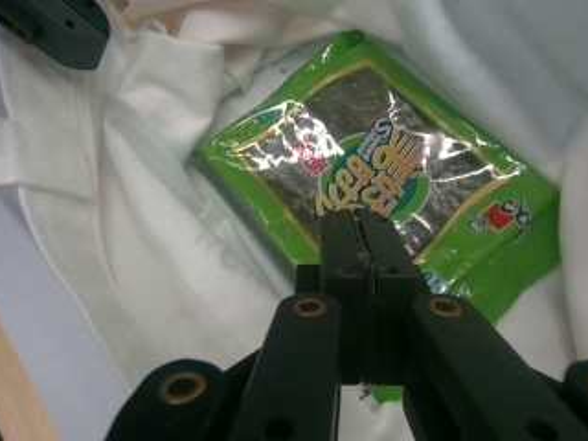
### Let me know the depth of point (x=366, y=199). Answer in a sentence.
It's roughly 175 mm from the lens.

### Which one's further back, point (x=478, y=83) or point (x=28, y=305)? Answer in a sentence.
Point (x=28, y=305) is further away.

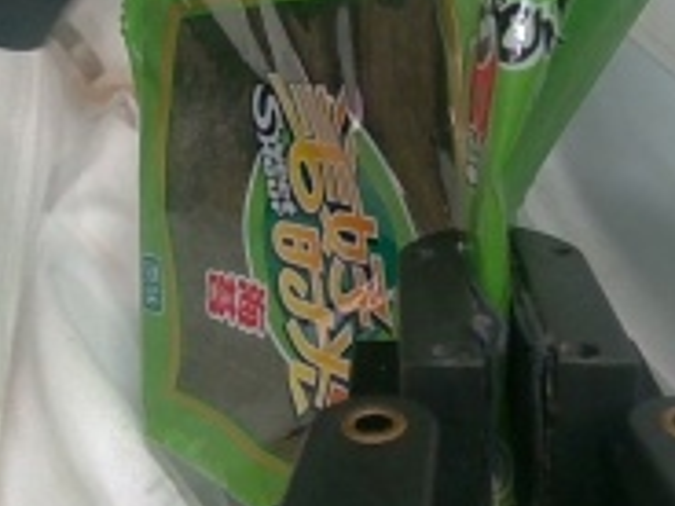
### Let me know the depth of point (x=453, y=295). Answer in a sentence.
It's roughly 86 mm from the lens.

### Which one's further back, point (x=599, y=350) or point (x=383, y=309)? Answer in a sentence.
Point (x=383, y=309) is further away.

